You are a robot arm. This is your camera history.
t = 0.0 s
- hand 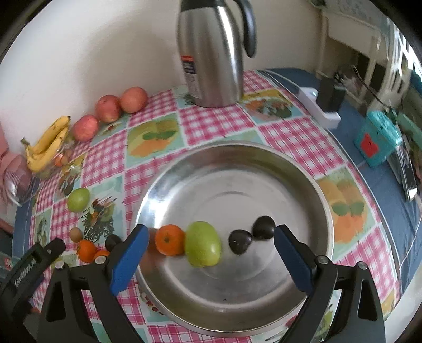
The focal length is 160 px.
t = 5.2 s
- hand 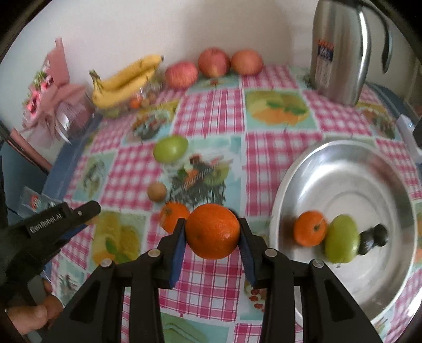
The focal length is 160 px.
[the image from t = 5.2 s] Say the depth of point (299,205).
16.3 cm.
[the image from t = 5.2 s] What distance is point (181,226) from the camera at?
10.4 cm.
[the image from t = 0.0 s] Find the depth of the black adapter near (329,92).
19.9 cm.
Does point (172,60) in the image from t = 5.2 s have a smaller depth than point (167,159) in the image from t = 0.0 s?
Nope.
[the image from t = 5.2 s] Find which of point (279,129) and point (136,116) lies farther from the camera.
Point (136,116).
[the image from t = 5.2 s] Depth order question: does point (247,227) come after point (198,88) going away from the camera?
Nope.
